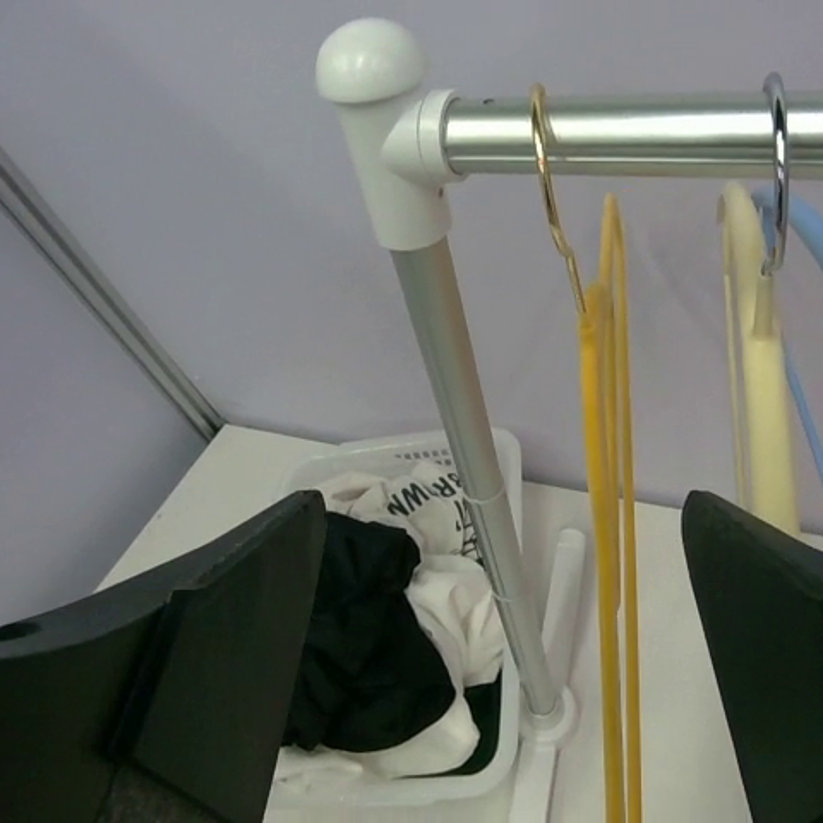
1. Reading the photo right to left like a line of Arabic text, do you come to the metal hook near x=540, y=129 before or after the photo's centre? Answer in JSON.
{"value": "before"}
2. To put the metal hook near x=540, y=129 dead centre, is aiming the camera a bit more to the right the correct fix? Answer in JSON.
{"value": "yes"}
